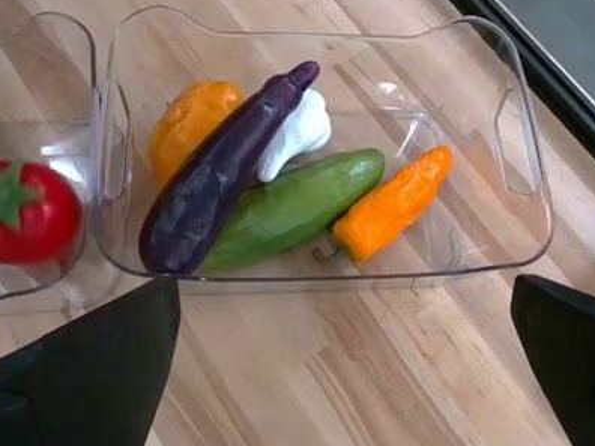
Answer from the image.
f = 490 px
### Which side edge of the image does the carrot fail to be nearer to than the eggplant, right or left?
left

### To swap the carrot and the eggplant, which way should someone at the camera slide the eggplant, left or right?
right

